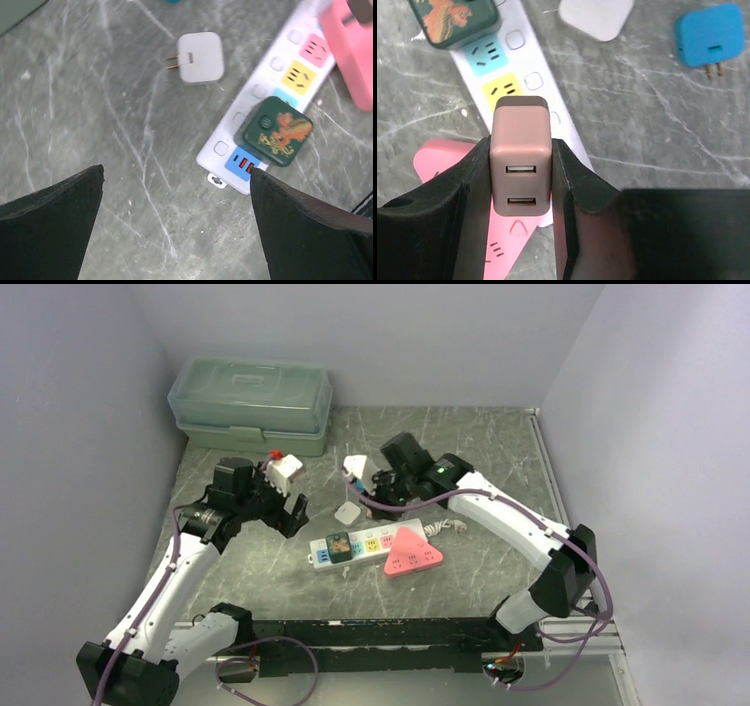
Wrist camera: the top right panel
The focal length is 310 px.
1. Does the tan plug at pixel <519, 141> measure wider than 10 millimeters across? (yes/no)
Yes.
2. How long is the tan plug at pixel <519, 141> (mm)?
Roughly 56 millimeters.
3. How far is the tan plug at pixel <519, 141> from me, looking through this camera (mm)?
Roughly 126 millimeters.
